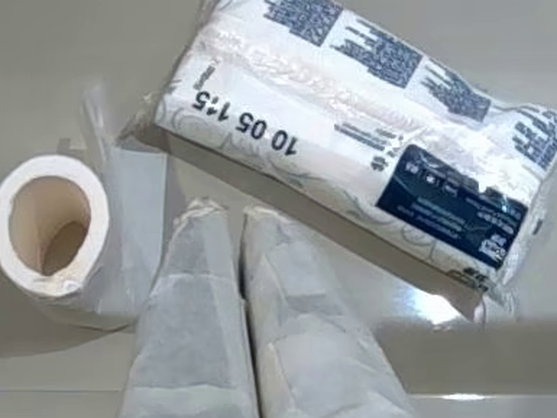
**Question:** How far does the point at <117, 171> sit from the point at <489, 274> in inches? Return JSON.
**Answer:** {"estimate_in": 7.6}

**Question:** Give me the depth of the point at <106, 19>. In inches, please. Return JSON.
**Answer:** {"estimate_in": 20.6}

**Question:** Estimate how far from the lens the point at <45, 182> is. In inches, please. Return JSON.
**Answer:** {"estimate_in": 15.7}

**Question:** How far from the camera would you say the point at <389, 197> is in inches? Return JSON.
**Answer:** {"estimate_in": 18.4}

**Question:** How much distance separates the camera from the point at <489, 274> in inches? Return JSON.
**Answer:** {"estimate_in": 18.6}

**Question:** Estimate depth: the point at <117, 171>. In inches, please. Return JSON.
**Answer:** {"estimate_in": 19.5}

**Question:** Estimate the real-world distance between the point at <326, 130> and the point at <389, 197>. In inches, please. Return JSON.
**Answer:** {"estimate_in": 1.7}

